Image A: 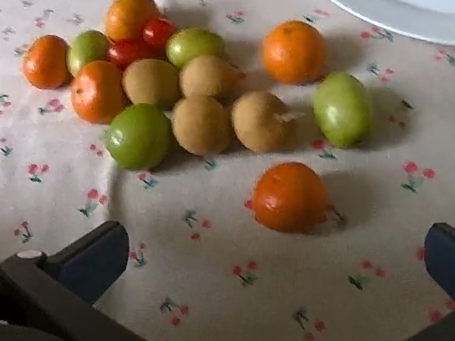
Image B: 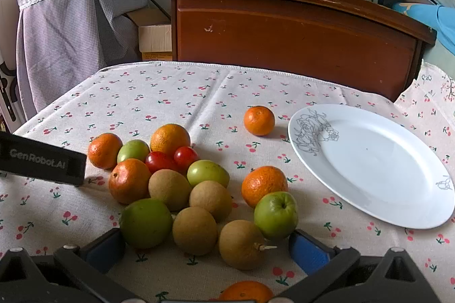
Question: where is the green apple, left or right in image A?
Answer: Right.

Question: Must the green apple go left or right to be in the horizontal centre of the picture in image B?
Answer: Right.

